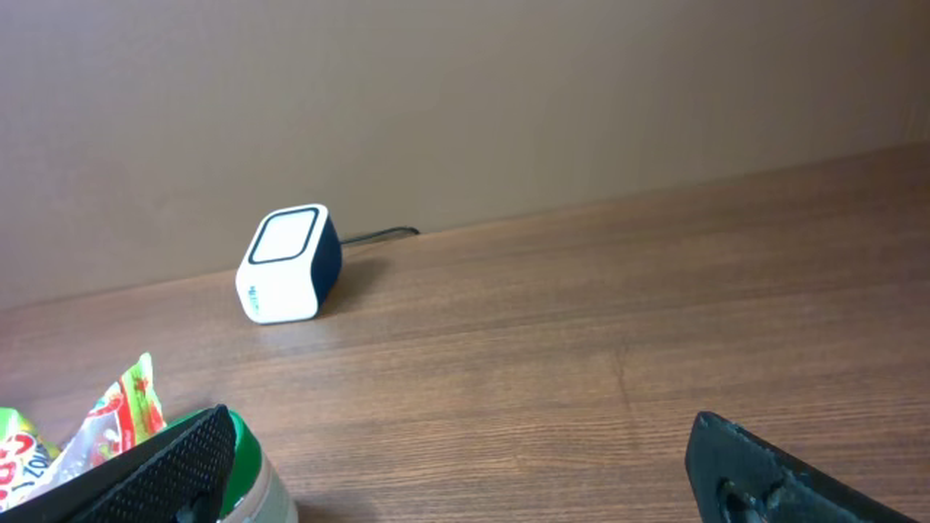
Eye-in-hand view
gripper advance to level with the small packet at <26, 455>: 0.167 meters.
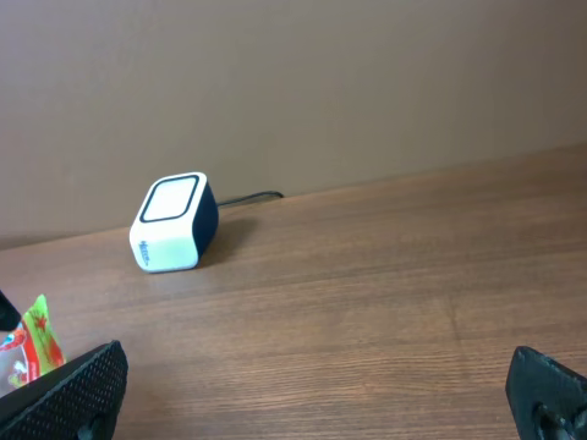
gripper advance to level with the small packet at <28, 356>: 0.189 meters.
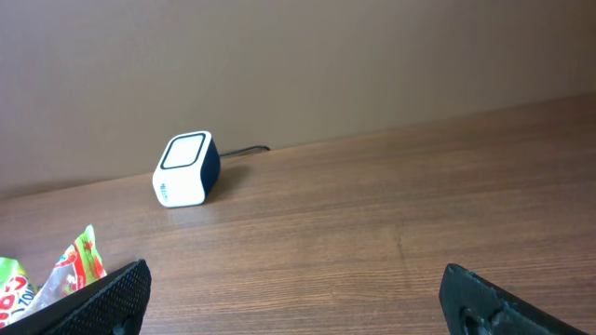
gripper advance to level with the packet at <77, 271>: 0.190 meters.
